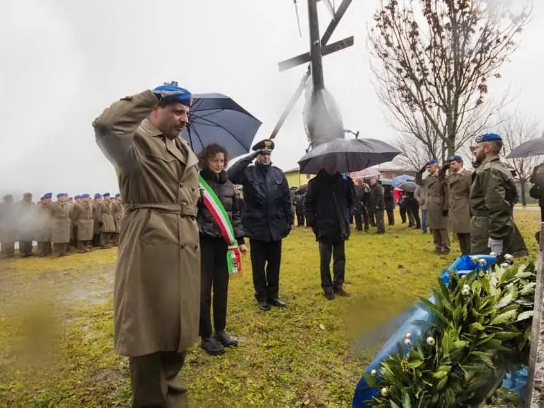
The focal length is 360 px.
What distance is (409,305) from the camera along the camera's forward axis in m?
3.87

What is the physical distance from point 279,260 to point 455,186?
435cm

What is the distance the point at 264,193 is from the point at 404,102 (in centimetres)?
958

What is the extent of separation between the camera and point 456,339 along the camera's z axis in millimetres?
2134

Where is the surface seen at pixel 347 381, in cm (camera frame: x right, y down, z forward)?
(63, 148, 294)

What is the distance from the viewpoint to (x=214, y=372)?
3.19m

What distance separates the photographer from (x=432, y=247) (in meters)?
9.01

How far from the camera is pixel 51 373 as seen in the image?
11.1 ft

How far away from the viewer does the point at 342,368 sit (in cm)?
316

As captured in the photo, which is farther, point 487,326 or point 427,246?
point 427,246

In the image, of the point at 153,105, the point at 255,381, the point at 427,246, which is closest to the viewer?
the point at 153,105

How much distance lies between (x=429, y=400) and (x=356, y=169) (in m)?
3.96

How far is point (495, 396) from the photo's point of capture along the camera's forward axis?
6.52 ft

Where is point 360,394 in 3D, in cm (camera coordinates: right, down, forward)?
(59, 127, 235)

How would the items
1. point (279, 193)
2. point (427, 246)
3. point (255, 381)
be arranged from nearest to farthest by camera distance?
point (255, 381) < point (279, 193) < point (427, 246)

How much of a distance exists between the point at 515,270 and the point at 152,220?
2.59 meters

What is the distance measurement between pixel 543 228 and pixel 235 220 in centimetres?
289

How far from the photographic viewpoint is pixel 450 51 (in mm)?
10420

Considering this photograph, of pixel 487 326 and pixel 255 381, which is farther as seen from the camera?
pixel 255 381

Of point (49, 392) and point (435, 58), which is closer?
point (49, 392)

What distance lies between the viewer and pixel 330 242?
5.21 m

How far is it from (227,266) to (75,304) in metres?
3.52

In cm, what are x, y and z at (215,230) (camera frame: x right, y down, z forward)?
(-56, 26, 357)
